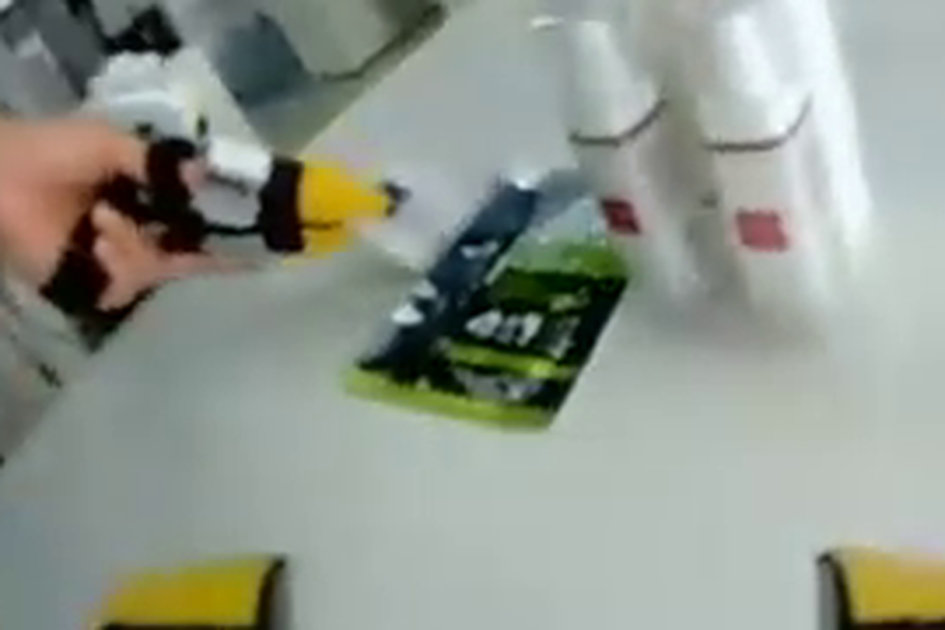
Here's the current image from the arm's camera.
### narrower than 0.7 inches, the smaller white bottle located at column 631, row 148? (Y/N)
N

